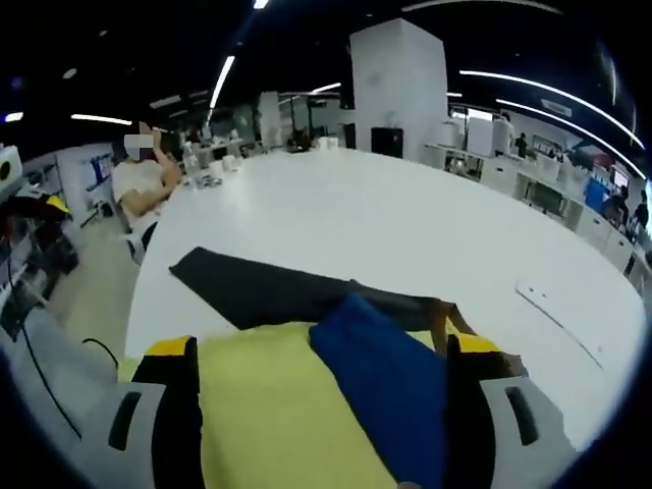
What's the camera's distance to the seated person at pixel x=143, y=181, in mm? Estimated at 864mm.
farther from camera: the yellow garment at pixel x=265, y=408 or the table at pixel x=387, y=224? It would be the table.
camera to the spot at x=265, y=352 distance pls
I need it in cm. It's 20.9cm away.
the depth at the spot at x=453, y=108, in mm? The depth is 4184mm.
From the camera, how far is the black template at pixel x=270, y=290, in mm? I'd say 294mm.
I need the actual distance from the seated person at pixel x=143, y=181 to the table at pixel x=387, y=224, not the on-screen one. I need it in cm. It comes to 126.1cm.
